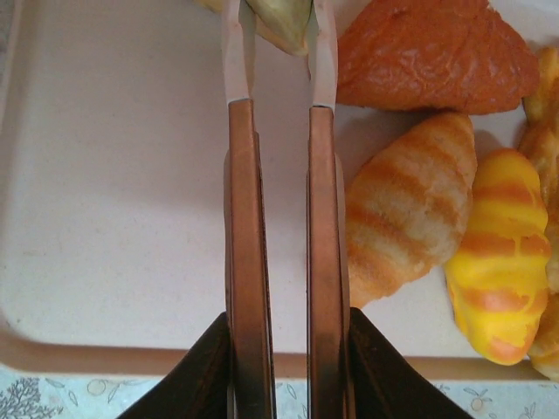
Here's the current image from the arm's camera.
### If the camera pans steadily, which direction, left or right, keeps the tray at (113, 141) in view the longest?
Left

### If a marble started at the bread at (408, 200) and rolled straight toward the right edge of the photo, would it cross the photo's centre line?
No

